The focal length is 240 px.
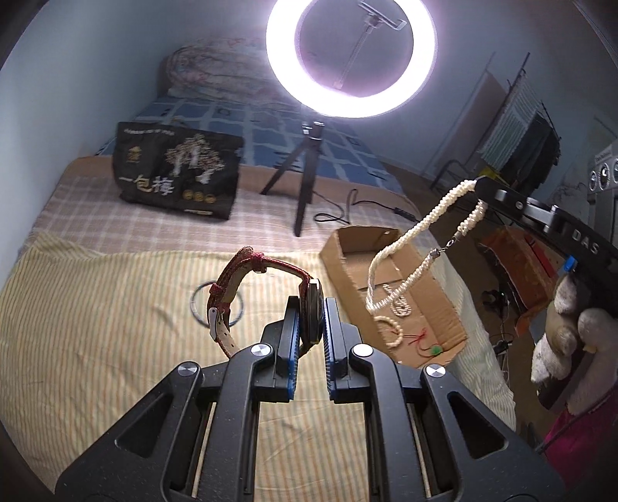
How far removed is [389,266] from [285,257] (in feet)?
0.701

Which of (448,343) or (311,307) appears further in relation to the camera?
(448,343)

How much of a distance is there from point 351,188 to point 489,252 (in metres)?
1.480

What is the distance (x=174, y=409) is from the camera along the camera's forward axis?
0.048 metres

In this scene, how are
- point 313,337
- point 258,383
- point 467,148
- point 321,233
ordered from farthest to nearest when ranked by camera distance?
point 467,148 > point 321,233 > point 313,337 > point 258,383

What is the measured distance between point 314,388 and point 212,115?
887 mm

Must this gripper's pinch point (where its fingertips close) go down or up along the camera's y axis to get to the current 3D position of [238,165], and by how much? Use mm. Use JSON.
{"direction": "up", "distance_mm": 156}

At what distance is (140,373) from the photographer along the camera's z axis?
0.190 meters

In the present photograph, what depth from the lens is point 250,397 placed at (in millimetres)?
58

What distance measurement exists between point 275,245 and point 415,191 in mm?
1687

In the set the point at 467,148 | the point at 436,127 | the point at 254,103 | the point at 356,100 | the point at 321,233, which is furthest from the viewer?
the point at 467,148

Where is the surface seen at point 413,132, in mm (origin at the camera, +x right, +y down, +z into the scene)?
(897, -959, 1745)

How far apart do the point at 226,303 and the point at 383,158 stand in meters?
2.082

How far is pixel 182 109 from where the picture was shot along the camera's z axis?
0.716 meters

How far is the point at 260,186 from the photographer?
502mm

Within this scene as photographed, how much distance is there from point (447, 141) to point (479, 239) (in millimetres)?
968

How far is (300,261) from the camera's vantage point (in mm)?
387

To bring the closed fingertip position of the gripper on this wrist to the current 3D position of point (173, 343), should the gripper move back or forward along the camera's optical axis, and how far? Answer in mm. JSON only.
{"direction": "forward", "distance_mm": 103}

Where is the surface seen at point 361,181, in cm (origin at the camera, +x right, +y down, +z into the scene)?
(16.5, -19.9, 72.7)

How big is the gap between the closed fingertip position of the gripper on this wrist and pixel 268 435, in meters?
0.197

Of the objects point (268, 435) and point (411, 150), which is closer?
point (268, 435)

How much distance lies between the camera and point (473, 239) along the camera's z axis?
1.589 m

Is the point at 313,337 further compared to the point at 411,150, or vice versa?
the point at 411,150

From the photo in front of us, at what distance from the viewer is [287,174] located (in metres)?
0.569

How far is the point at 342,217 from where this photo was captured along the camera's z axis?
0.522m

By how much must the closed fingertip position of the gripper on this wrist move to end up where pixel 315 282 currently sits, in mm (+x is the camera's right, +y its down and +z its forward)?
(3, -17, -20)

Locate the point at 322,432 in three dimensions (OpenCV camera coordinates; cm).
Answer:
(1.5, 22.5, 21.8)
